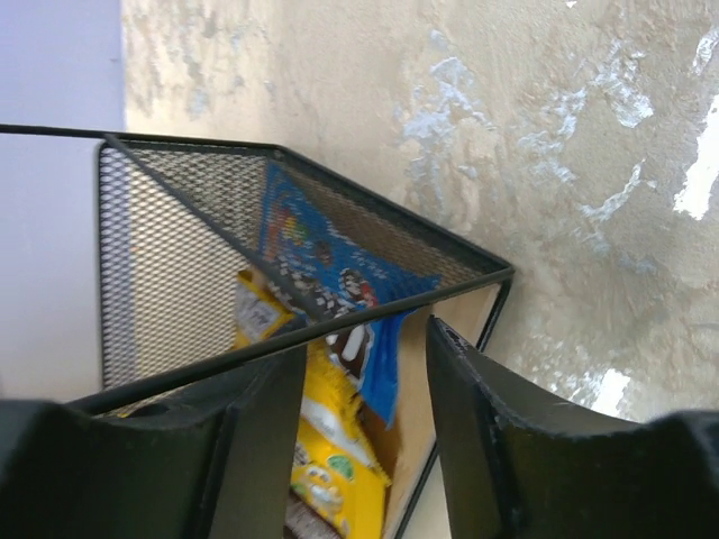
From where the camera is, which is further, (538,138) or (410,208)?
(410,208)

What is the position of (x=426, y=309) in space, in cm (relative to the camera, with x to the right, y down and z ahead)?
(2.4, 1.4, 18.3)

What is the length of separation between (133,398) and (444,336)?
0.08 m

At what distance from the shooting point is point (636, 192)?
5.46 inches

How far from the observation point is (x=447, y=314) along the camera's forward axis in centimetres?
17.6

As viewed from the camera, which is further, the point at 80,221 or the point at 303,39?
the point at 80,221

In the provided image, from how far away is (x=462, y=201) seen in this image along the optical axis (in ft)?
0.60

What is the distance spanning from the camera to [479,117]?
0.17m

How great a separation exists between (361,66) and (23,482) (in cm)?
21.0

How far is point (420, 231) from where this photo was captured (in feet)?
0.61

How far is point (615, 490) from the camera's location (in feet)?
0.14

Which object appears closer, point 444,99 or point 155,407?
point 155,407

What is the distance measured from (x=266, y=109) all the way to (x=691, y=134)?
8.42 inches

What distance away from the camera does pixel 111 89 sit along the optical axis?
1.303ft

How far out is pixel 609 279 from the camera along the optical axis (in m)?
0.15

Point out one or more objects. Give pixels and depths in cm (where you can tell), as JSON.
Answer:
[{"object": "yellow packet", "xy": [328, 434], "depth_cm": 21.4}, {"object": "blue packet", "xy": [326, 263]}]

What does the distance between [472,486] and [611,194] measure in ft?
0.35

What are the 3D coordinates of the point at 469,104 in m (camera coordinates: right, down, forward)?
(0.040, -0.068, 0.174)
